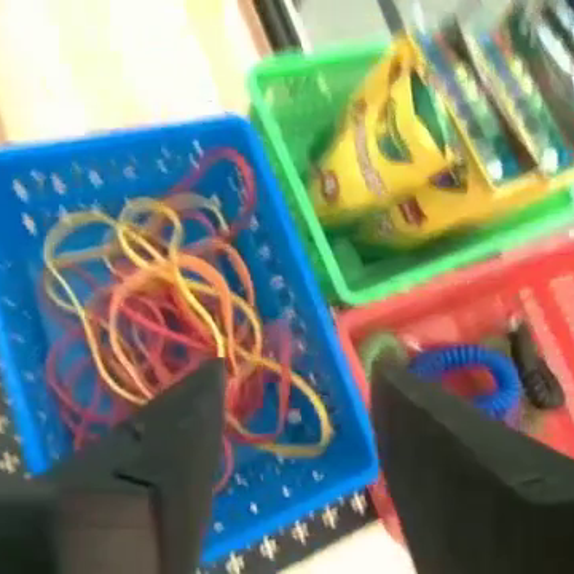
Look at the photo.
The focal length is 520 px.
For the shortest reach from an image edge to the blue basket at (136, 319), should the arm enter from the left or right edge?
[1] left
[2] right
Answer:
1
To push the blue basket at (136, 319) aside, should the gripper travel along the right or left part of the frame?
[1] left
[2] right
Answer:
1
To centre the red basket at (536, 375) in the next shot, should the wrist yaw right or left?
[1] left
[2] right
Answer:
2
